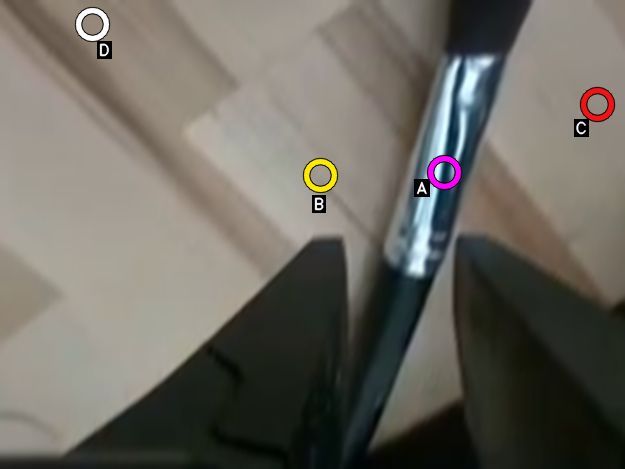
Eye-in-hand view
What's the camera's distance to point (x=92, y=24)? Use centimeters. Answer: 14.3
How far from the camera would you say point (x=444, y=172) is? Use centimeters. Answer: 15.7
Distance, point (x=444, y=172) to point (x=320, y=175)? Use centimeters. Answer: 2.4
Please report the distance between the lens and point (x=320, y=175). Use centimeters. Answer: 16.4
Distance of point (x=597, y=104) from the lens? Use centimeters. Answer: 16.0
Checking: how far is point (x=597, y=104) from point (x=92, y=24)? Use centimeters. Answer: 9.5
